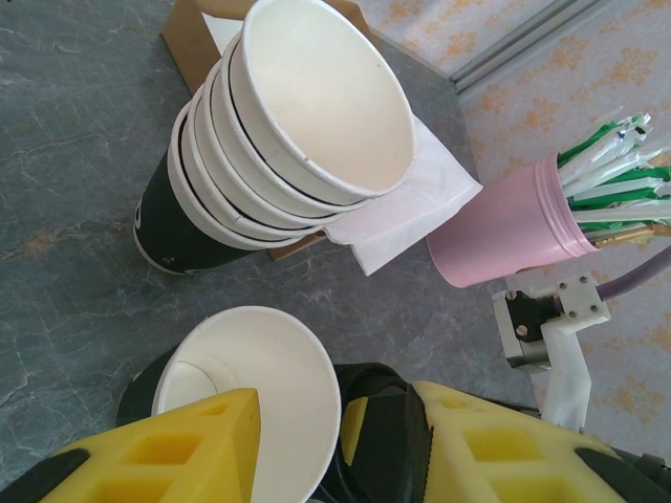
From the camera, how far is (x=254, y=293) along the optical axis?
0.317 m

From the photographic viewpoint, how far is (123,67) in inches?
11.90

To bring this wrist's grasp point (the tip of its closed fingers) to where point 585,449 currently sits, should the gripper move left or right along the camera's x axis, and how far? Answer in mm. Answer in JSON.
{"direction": "right", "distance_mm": 37}

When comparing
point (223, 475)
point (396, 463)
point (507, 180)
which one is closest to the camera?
point (223, 475)

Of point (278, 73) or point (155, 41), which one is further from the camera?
point (155, 41)

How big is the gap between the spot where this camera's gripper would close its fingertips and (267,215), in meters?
0.100

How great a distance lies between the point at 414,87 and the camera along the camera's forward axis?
23.45 inches

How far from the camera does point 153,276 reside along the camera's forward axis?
27.1cm

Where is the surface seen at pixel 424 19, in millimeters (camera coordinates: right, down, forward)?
(139, -347, 609)

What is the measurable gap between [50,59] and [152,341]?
7.79 inches

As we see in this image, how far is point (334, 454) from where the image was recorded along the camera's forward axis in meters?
0.225

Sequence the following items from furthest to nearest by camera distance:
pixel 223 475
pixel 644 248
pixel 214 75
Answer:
pixel 644 248
pixel 214 75
pixel 223 475

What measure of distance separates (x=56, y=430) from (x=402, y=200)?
0.961 feet

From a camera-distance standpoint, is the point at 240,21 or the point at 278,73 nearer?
the point at 278,73

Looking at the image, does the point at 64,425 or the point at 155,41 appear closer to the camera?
the point at 64,425

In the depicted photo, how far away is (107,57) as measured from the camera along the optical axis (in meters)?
0.296

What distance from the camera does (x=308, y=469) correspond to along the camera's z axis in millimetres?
188

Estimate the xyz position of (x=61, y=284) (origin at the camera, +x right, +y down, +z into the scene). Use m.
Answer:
(-0.155, 0.018, 0.235)

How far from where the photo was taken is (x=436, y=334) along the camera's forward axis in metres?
0.450

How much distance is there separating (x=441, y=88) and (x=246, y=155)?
594 mm

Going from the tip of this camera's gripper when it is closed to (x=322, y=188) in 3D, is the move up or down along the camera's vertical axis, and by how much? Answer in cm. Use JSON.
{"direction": "up", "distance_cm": 5.8}

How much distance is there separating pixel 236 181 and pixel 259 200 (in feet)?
0.038

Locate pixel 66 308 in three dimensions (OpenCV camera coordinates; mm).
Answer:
(-151, 32, 233)

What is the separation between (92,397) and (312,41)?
22.0 cm

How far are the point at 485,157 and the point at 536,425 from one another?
27.98 inches

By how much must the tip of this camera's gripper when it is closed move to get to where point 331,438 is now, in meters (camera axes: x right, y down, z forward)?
(-0.001, 0.052, 0.098)

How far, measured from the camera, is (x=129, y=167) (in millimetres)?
283
